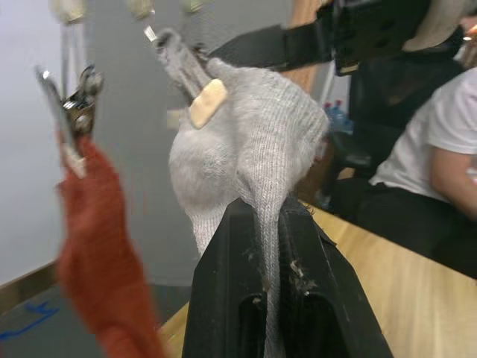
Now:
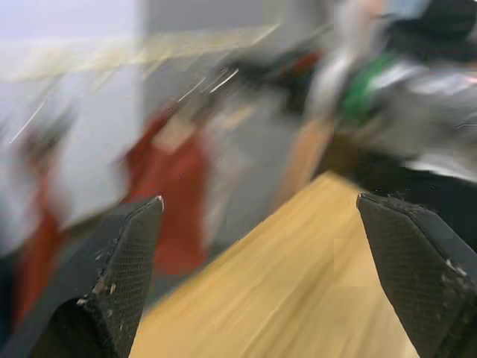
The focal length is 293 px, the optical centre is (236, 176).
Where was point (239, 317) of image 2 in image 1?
out of view
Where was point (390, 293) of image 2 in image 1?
on the gripper
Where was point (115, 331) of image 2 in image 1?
on the gripper
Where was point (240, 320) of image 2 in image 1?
out of view
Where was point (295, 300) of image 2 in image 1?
out of view
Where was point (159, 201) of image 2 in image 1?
on the gripper
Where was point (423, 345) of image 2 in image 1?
on the gripper
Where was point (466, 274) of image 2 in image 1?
on the gripper
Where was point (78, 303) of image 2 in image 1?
on the gripper
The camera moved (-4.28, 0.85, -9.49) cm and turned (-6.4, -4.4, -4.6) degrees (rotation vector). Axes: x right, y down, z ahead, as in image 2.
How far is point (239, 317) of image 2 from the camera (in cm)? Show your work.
Match in image 1: out of view, so can't triangulate
Depth by eye ≈ 31.8 cm
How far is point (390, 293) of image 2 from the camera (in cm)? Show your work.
Match in image 1: it moves with the camera, so can't triangulate
Depth by eye ≈ 8.6 cm
